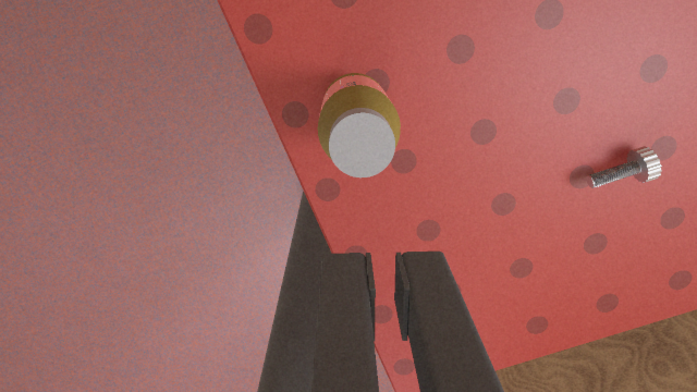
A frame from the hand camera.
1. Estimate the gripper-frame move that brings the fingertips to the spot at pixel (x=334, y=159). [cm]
Left: 1.4 centimeters; up: 0.6 centimeters; forward: 8.9 centimeters.
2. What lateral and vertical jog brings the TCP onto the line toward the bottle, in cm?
Left: 0.3 centimeters; up: 2.0 centimeters.
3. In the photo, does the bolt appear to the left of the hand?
No.
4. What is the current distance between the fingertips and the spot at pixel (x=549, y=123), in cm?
Roughly 23.8 centimeters.
